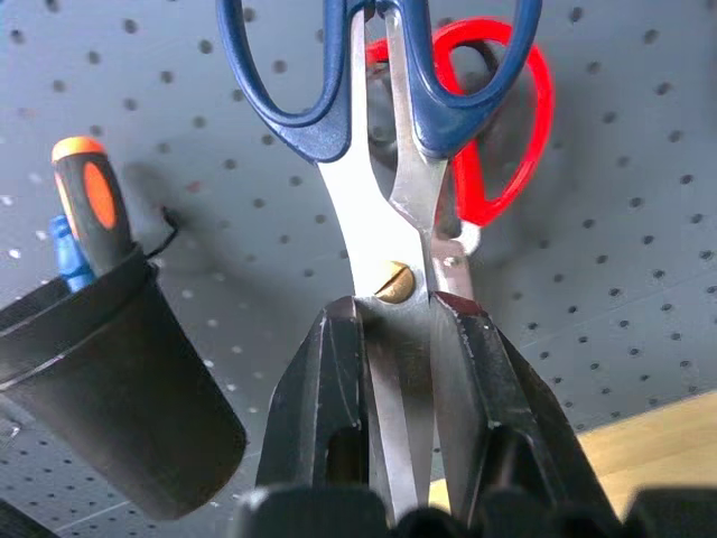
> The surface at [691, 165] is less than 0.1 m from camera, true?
no
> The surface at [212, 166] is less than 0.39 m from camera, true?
yes
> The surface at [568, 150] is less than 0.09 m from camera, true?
no
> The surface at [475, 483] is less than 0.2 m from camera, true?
yes
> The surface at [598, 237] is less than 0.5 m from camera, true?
yes
